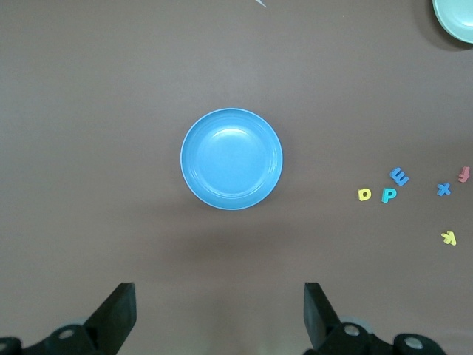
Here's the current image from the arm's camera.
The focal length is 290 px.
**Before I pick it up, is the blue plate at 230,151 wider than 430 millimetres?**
No

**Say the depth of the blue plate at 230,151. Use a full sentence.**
Along the camera's viewing axis, the blue plate at 230,151 is 22.3 inches out.

